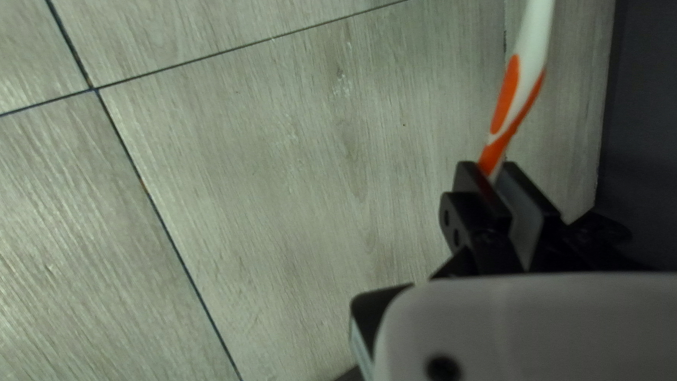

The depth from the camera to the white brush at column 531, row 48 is 0.113 metres.
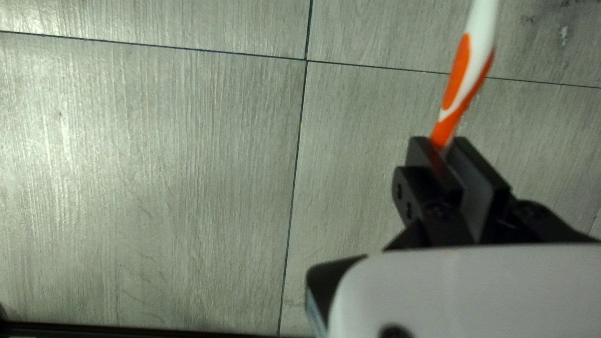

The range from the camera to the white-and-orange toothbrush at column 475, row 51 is 0.117 metres.
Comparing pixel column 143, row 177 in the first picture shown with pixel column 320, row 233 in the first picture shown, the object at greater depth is pixel column 320, row 233 in the first picture shown.
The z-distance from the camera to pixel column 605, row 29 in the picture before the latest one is 0.400 metres.
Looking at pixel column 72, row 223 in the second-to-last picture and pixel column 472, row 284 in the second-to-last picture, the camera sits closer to pixel column 472, row 284 in the second-to-last picture.
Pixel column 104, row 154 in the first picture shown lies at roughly 0.215 metres from the camera.
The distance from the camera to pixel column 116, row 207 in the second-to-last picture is 0.228 metres.
